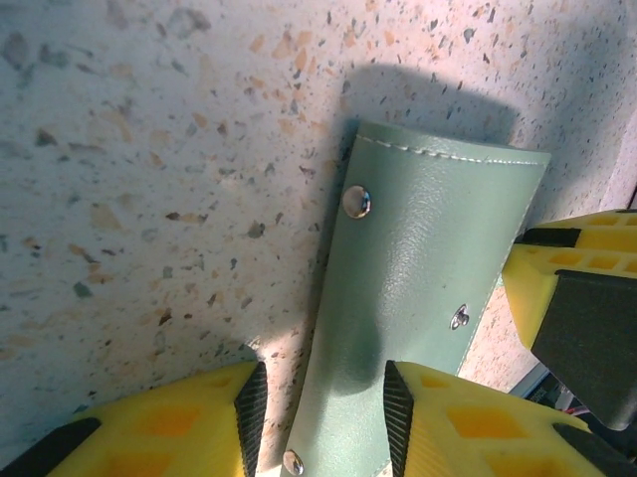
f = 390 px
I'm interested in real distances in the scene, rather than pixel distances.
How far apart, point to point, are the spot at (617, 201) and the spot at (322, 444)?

29 centimetres

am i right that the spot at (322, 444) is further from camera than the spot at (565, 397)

No

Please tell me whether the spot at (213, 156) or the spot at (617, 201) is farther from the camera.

The spot at (617, 201)

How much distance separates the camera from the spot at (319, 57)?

7 centimetres

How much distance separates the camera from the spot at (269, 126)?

7 centimetres

